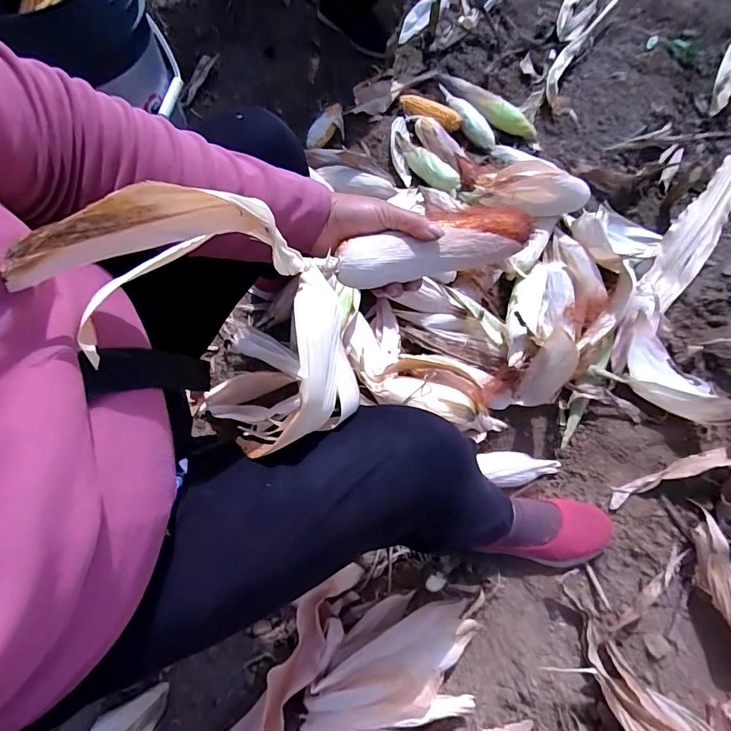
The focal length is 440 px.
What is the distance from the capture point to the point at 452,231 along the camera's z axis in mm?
406

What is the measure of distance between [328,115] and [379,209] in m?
0.811

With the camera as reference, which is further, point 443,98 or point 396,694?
point 443,98

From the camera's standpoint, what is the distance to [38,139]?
0.852ft

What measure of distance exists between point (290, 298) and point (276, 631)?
0.545 metres

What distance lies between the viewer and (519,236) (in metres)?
0.435

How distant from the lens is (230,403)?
0.756m

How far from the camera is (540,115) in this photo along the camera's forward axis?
1.067 m

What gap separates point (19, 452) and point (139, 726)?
64.3 centimetres

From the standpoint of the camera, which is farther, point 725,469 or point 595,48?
point 595,48

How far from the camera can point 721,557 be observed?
0.672 meters

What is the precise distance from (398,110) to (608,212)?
1.830ft

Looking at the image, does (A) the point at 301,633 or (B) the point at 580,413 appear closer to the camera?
(A) the point at 301,633

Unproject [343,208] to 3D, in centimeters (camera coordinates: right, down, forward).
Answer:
(-2.0, -14.4, 39.0)

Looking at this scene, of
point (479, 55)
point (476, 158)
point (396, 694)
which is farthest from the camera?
point (479, 55)

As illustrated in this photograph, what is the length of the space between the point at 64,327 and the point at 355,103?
1060 millimetres

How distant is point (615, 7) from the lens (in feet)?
3.989

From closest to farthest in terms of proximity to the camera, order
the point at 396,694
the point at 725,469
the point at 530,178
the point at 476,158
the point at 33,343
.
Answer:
the point at 33,343
the point at 396,694
the point at 725,469
the point at 530,178
the point at 476,158

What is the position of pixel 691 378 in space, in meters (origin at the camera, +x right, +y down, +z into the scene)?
(0.599, 0.021, 0.819)

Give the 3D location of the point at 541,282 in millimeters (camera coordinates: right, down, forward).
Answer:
(346, -165, 857)

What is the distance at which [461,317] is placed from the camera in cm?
79.4

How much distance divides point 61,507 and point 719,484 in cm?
92.7

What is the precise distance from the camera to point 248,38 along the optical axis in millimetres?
1117
